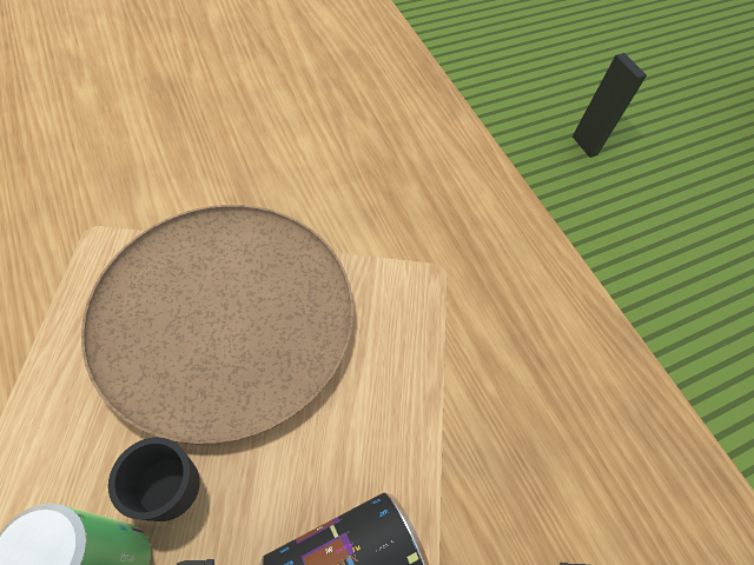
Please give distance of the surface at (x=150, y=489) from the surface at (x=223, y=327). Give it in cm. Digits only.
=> 15.5
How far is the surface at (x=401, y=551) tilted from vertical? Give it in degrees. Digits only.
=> 81
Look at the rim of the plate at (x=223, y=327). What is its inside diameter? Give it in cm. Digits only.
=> 25.1
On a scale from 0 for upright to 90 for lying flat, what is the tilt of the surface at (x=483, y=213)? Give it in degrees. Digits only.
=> 90
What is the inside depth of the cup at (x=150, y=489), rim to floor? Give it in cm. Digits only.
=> 4.7
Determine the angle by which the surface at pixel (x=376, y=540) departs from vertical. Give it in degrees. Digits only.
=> 78
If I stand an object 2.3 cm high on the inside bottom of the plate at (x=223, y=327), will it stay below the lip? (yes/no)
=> No.
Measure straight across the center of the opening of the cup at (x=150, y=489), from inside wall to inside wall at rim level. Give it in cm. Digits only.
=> 5.0
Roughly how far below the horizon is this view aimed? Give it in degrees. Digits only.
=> 60
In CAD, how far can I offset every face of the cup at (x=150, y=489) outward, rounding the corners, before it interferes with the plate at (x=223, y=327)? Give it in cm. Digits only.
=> 0.6
